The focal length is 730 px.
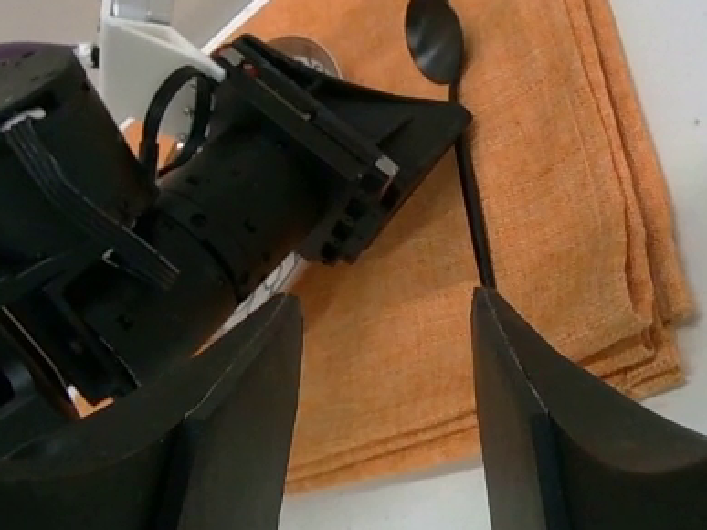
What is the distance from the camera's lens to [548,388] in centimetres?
9.2

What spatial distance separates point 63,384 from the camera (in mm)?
248

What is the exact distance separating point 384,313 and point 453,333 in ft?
0.146

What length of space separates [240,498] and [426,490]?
0.252 meters

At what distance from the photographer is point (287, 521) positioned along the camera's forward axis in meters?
0.391

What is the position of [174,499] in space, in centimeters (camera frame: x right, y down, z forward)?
(-1.6, 2.2, 7.0)

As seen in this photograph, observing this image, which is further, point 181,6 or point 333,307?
point 181,6

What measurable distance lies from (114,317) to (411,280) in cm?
15.3

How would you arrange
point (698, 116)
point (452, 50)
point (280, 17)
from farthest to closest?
point (280, 17) > point (452, 50) > point (698, 116)

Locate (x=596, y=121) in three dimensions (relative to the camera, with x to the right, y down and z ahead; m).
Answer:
(0.102, -0.060, 0.292)

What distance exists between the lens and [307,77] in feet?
1.046

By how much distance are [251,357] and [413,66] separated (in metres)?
0.329

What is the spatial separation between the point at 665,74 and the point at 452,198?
11.4 cm

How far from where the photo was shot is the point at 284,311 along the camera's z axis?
13.5cm

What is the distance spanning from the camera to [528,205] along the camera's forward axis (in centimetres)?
32.0

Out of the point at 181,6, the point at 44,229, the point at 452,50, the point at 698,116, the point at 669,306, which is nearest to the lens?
the point at 44,229

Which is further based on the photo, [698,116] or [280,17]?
[280,17]

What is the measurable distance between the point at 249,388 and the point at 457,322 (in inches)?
9.35

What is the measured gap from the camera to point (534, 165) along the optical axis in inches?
12.77

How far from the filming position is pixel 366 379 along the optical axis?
35.4cm

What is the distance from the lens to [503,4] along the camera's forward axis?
362 mm

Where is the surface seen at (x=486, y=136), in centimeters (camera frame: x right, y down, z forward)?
(6.7, -6.4, 35.3)

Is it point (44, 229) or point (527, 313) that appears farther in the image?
point (527, 313)
